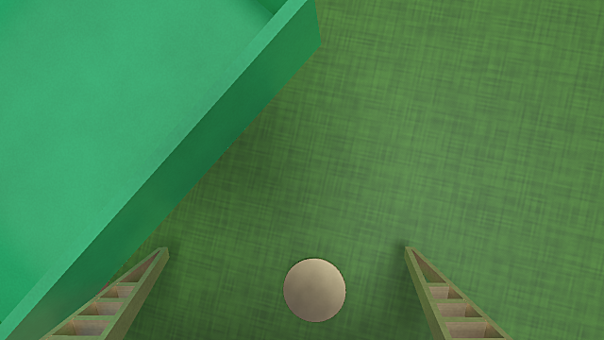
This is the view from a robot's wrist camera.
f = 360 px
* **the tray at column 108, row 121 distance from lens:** 14 centimeters.
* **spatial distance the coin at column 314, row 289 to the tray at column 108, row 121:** 10 centimeters.
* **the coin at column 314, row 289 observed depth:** 13 centimeters.
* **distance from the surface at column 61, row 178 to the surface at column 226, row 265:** 7 centimeters.
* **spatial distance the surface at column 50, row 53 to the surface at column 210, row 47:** 7 centimeters.
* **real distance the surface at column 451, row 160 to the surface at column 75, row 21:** 15 centimeters.
